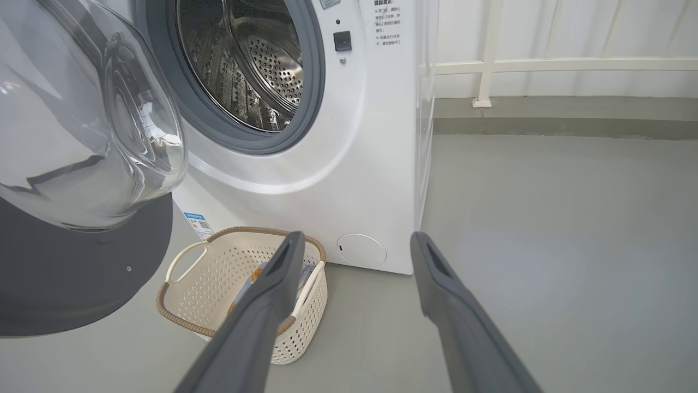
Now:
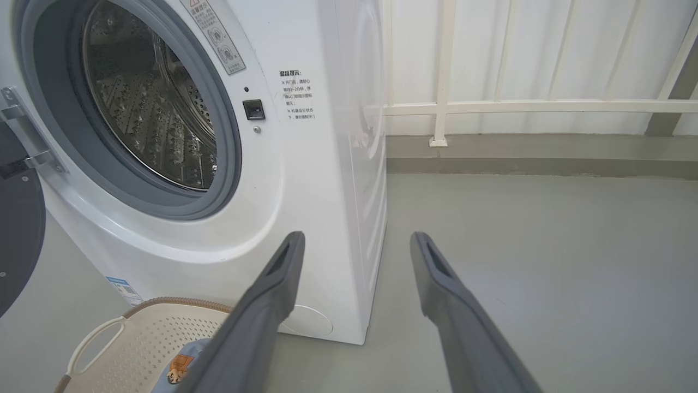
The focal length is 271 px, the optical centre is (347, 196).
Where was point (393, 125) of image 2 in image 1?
[436, 86]
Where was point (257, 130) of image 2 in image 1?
[343, 61]
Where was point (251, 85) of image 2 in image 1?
[342, 18]
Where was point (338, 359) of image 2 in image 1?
[389, 286]
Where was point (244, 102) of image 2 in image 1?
[334, 34]
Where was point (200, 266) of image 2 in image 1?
[273, 197]
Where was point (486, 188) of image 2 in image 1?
[530, 149]
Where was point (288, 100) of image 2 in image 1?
[378, 28]
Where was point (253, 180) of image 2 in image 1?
[331, 112]
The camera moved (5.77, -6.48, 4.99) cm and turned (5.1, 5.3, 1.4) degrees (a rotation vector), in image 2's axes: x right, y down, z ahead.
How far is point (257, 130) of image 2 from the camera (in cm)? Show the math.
Same point in image 1: (343, 61)
Lens distortion: small
Without the rotation = (343, 61) rotated by (-5.1, -5.3, -1.4) degrees = (316, 90)
Parallax in x = 316 - 257 = 59 px
Pixels from centre = 316 - 347 = -31 px
Depth = (focal length * move right - pixels from centre * move ahead) / parallax = (271 * 5.77 - (-31) * 4.99) / 59 = (1563.67 - (-154.69)) / 59 = 1718.36 / 59 = 29.1 cm
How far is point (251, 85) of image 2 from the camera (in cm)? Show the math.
Same point in image 1: (342, 18)
Lens distortion: small
Without the rotation = (342, 18) rotated by (-5.1, -5.3, -1.4) degrees = (314, 50)
Parallax in x = 314 - 251 = 63 px
Pixels from centre = 314 - 347 = -33 px
Depth = (focal length * move right - pixels from centre * move ahead) / parallax = (271 * 5.77 - (-33) * 4.99) / 63 = (1563.67 - (-164.67)) / 63 = 1728.34 / 63 = 27.4 cm
